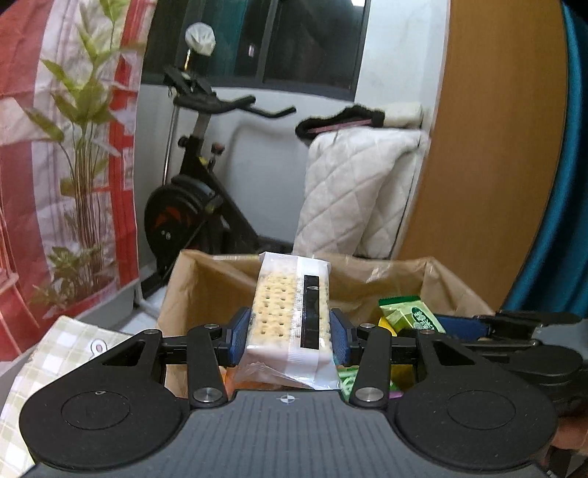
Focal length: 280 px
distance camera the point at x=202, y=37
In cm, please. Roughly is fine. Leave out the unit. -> 110
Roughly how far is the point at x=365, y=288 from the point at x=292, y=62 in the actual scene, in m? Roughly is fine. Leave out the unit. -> 1.28
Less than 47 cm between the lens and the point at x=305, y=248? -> Nope
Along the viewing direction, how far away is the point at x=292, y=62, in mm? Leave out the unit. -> 1149
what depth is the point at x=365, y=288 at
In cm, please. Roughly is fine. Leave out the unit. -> 31
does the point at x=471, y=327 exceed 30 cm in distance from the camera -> Nope
